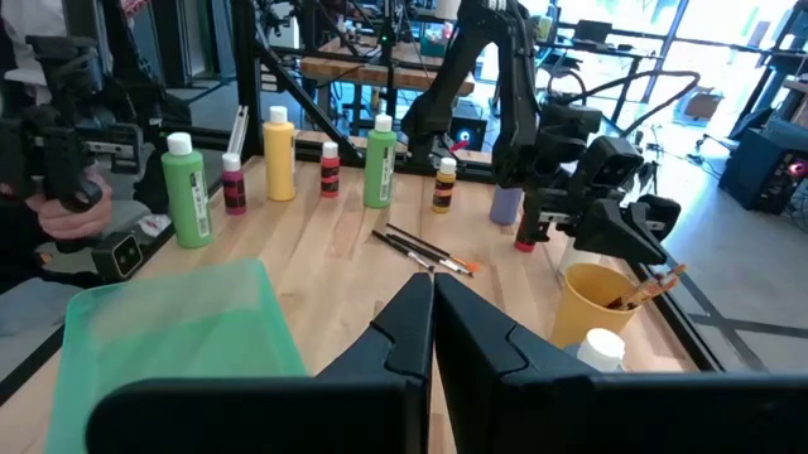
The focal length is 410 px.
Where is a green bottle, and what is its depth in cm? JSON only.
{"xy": [183, 165], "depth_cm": 53.4}
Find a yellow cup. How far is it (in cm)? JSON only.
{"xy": [599, 284], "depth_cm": 47.5}
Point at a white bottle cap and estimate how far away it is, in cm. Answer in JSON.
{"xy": [601, 352], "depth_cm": 28.3}
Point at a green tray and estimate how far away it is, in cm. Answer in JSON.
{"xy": [192, 325], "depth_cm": 46.9}
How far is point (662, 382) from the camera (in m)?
0.035
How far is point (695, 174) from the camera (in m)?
3.421
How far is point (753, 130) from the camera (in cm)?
293.6
